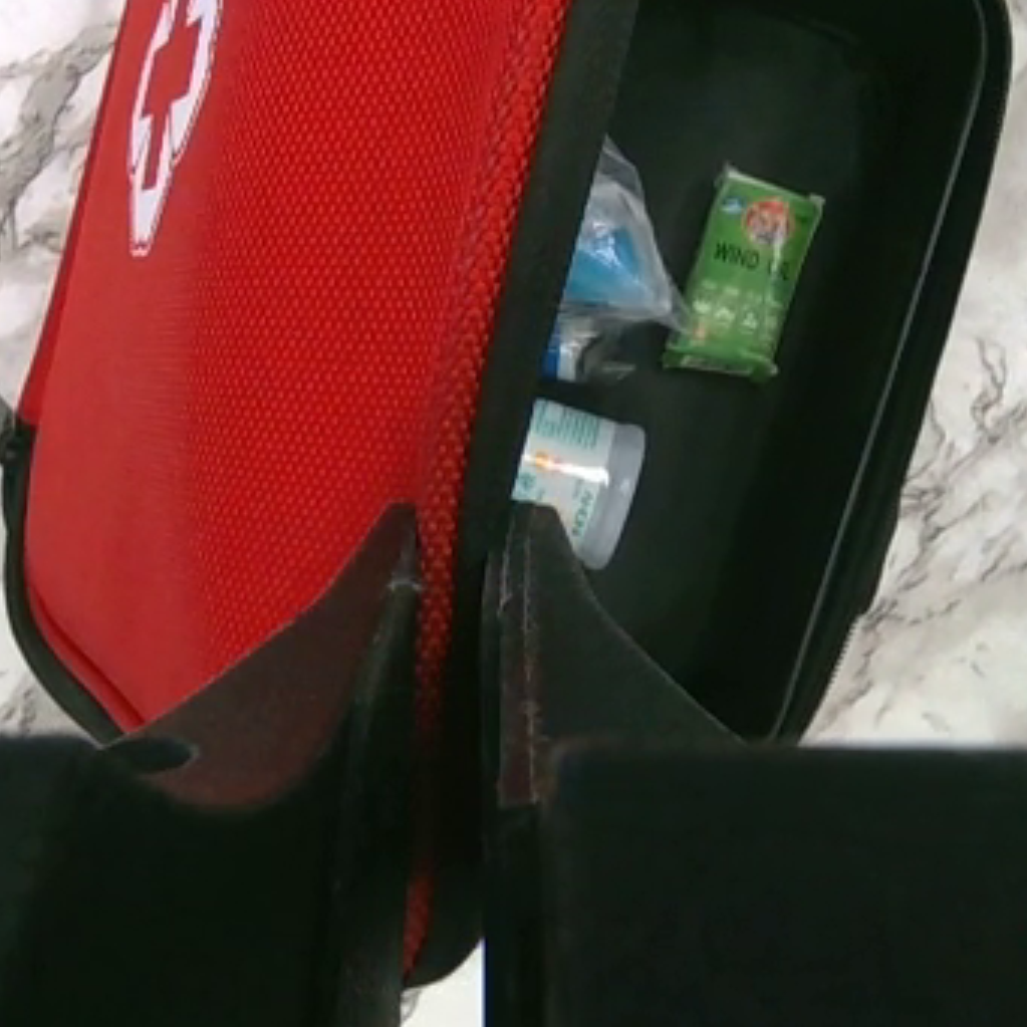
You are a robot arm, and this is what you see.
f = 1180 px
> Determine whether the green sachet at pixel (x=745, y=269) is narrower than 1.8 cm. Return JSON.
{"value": false}
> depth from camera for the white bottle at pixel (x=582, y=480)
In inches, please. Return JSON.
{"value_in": 13.6}
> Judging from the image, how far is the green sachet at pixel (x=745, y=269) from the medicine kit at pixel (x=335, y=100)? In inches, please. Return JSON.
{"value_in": 9.2}
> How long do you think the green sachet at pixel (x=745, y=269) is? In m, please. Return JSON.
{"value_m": 0.060}
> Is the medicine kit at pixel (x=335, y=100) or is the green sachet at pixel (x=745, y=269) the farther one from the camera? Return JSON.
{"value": "green sachet"}
